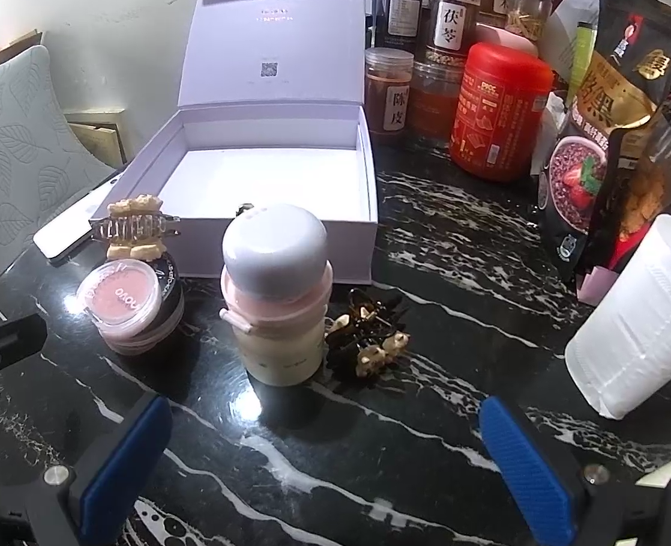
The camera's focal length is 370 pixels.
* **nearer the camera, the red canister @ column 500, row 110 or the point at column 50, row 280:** point at column 50, row 280
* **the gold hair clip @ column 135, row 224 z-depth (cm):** 20.7
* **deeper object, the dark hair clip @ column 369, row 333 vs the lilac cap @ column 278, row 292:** dark hair clip
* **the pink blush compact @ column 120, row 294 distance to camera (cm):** 18.6
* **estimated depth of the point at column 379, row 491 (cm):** 17.7
